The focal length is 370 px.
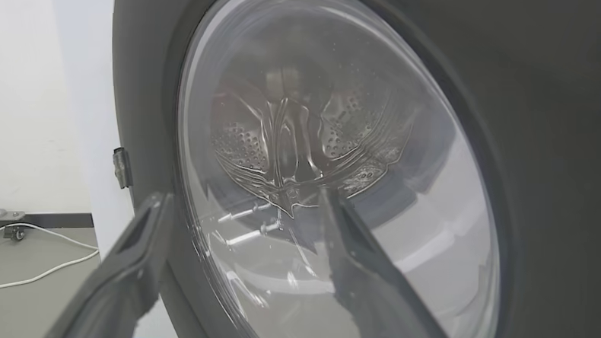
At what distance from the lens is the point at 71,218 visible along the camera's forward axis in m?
1.074

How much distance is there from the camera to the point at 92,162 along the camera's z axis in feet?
1.412

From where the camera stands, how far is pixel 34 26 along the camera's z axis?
2.793ft

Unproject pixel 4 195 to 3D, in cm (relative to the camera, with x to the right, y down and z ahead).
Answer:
(-88.9, 7.8, 101.3)

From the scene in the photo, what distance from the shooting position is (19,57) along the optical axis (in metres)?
0.873

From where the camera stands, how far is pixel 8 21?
838 millimetres

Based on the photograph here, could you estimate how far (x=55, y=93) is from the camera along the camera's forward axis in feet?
3.012

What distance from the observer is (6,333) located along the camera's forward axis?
70.5 centimetres

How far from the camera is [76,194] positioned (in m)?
1.043

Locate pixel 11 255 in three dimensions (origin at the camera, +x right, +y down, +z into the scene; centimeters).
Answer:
(-81.2, 24.4, 94.6)

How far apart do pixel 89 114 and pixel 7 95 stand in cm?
74.3

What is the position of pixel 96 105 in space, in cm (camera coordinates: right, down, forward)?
(-23.4, -7.4, 40.6)

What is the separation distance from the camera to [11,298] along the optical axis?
2.615 feet

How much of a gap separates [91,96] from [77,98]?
0.018 m
